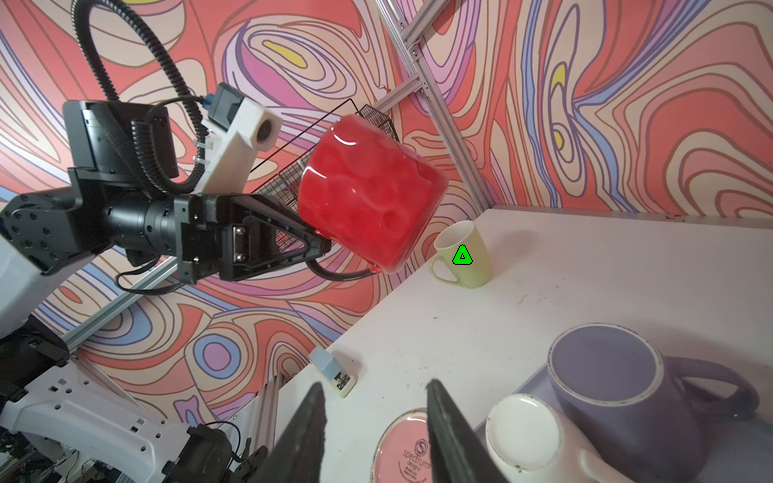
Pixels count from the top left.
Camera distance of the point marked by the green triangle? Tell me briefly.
Looks like 48.2 centimetres.
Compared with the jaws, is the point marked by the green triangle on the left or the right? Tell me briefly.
Looks like right.
